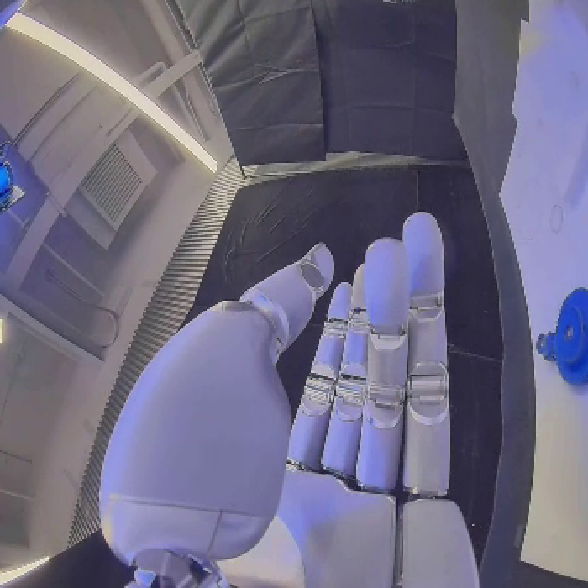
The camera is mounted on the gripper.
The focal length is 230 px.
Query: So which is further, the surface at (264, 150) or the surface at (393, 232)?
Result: the surface at (264, 150)
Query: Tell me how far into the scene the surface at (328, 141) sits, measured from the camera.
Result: 116.4 cm
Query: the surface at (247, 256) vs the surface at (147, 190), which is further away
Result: the surface at (147, 190)
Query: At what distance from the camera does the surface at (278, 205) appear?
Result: 117.2 cm
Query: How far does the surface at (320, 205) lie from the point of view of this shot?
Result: 107.8 cm
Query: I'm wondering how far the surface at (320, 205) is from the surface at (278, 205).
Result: 22.7 cm
